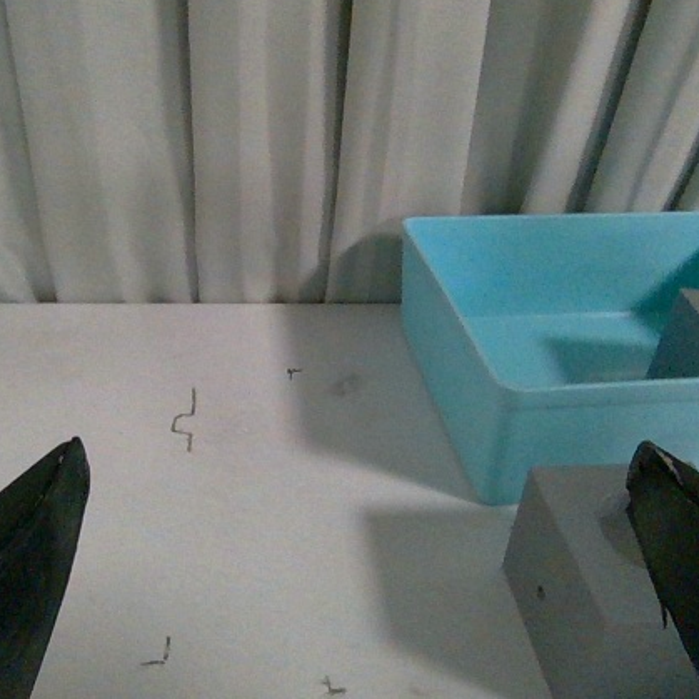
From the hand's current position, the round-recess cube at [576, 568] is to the right.
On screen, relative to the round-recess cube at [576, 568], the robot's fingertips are higher.
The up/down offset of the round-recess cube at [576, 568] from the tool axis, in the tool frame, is 17.9 centimeters down.
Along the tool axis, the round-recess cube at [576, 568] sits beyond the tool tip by 12.0 centimeters.
